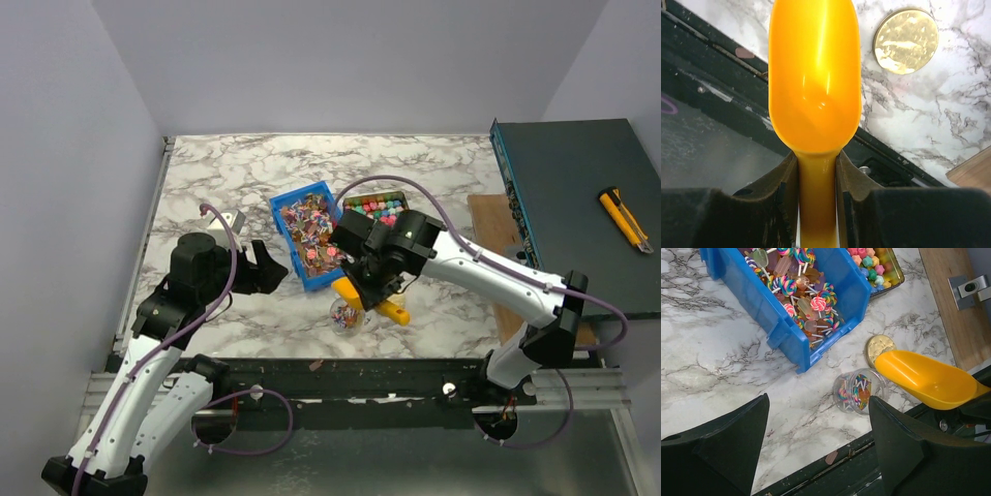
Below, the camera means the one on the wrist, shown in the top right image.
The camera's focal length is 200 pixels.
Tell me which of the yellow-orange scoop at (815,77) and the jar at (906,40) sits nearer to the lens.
yellow-orange scoop

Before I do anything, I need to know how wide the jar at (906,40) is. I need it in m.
0.083

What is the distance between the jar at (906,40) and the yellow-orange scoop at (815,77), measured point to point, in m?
0.184

